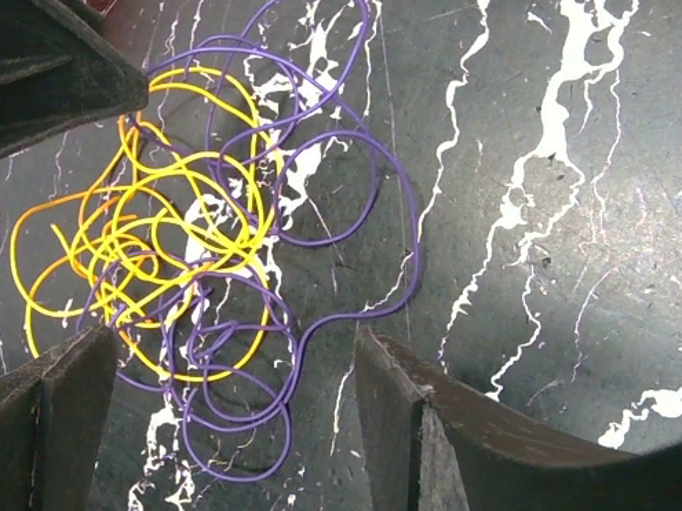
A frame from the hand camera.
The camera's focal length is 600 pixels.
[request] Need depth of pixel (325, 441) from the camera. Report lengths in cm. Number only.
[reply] 24.9
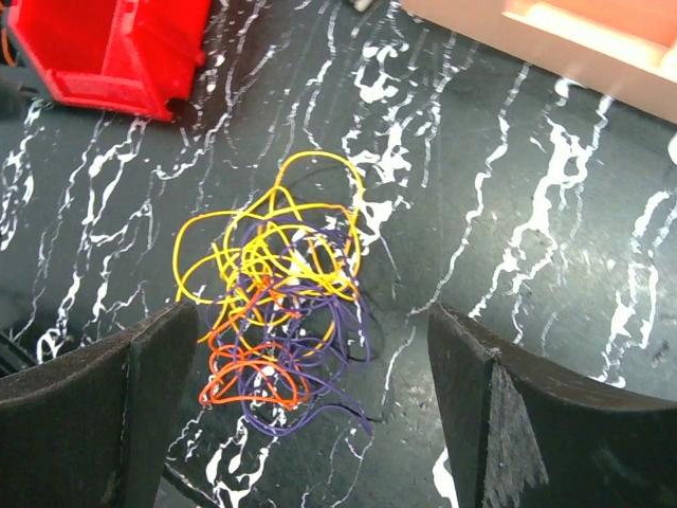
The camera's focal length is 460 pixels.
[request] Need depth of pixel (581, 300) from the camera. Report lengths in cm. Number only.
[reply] 25.9
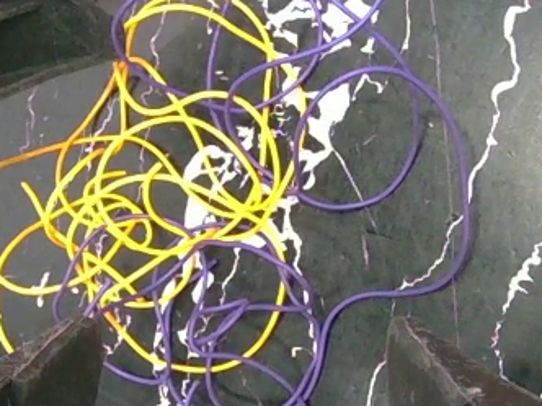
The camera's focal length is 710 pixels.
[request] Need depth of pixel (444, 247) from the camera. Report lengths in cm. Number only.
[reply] 23.1
